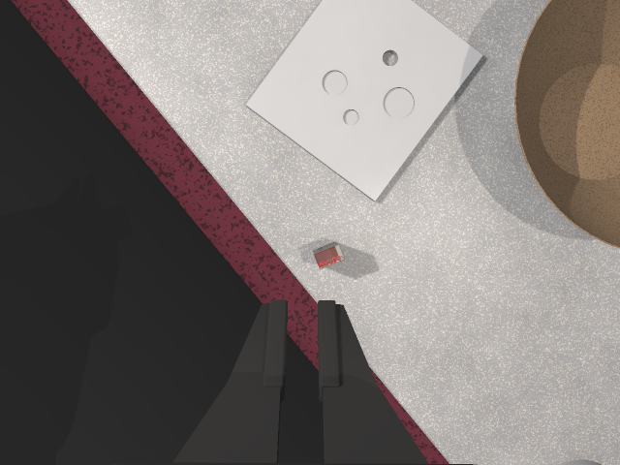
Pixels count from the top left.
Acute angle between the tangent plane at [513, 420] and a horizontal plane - 0°
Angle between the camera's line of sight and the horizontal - 87°
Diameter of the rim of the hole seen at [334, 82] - 25 mm
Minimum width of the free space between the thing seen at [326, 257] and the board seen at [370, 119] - 55 mm
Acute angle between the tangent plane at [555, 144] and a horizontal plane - 0°
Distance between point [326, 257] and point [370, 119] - 145 mm
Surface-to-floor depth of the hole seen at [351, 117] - 4 mm
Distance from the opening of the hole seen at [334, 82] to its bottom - 3 mm
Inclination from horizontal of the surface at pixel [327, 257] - 0°
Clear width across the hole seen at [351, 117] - 16 mm
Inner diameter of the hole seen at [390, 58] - 15 mm
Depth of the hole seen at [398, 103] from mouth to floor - 3 mm
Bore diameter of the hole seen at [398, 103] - 31 mm
